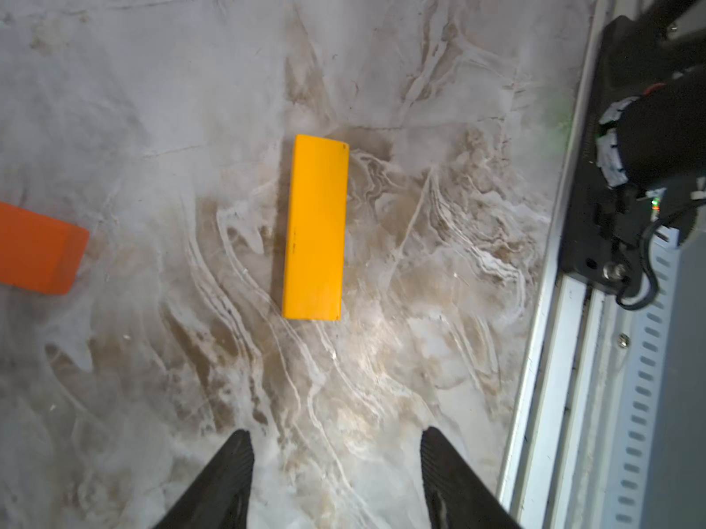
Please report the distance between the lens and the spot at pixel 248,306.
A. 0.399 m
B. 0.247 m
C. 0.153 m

C

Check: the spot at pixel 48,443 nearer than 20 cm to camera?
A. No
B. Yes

B

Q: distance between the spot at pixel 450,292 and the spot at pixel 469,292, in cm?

1.4 cm.

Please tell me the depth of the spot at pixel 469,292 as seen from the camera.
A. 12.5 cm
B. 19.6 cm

B

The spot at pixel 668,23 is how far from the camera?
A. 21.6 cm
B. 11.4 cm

B

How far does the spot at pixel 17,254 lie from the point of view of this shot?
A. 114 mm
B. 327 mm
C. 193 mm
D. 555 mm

A

